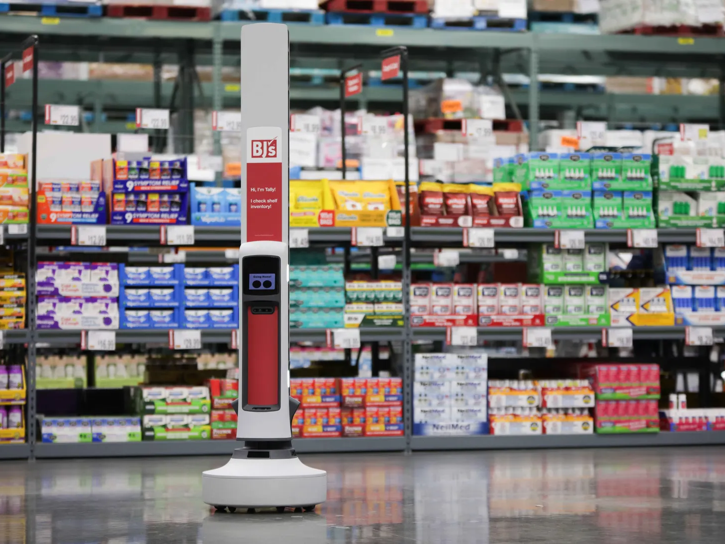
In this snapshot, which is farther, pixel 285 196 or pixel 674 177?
pixel 674 177

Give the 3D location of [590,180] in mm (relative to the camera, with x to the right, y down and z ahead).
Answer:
(1784, -718, 8789)

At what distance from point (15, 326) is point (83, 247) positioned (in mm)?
1976

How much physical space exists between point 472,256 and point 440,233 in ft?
4.38

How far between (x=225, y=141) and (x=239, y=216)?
3467mm

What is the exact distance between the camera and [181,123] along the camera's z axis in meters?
12.2

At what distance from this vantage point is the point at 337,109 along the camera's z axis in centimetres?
1246

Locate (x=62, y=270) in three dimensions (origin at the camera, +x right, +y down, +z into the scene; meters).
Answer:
(-2.16, -0.01, 8.09)

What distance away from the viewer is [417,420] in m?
8.44

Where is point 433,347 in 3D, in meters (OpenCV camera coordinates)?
(0.66, 0.70, 10.41)

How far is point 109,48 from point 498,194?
5952mm

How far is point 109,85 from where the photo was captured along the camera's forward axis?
1241 cm

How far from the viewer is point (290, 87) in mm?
13449

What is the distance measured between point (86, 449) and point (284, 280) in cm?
324

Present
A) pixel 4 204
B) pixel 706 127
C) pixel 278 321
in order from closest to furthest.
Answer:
pixel 278 321 < pixel 4 204 < pixel 706 127

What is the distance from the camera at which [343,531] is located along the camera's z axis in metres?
4.83

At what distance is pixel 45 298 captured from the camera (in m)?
8.08

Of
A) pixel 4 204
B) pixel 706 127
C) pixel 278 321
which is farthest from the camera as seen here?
pixel 706 127

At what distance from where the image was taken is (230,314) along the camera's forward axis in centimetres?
828

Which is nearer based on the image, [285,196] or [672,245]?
[285,196]

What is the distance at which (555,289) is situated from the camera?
28.6 feet

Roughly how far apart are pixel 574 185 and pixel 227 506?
14.5 ft

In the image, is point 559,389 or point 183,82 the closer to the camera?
point 559,389
